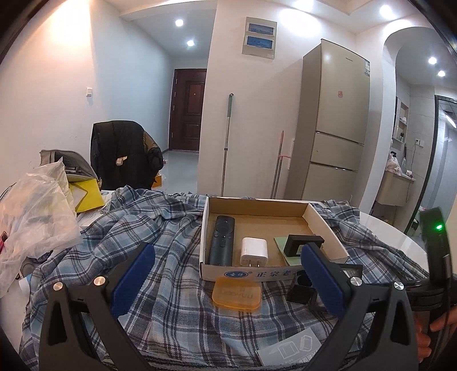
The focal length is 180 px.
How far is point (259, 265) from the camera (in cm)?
25.1
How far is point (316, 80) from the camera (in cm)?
107.9
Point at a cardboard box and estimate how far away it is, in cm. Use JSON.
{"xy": [267, 219], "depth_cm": 38.4}
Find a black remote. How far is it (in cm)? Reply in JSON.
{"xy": [221, 251], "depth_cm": 26.5}
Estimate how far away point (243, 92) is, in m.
1.496
